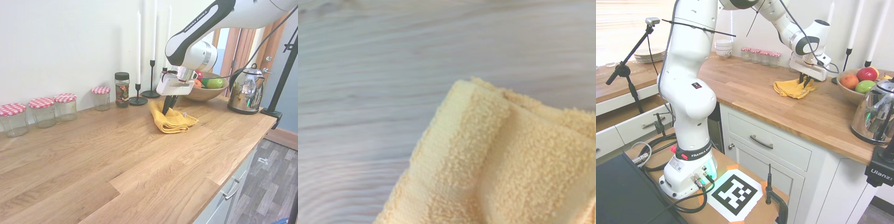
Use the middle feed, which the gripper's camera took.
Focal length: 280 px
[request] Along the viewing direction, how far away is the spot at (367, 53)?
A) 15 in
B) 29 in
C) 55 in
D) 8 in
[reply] D
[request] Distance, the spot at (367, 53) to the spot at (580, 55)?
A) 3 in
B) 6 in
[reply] B
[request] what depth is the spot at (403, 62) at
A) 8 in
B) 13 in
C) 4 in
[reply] A
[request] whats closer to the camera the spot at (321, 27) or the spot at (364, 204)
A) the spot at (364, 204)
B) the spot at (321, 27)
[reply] A
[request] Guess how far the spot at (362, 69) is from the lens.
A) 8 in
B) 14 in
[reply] A
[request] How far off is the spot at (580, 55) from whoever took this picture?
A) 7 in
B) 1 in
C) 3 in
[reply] A
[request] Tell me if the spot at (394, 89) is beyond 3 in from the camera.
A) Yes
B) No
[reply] A
